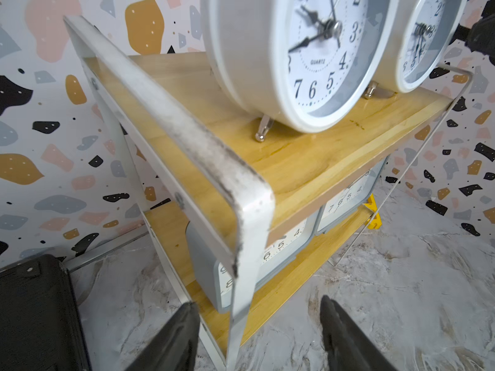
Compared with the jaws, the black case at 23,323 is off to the left.
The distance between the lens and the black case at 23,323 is 0.26m.
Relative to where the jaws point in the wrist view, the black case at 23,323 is 0.17m down.
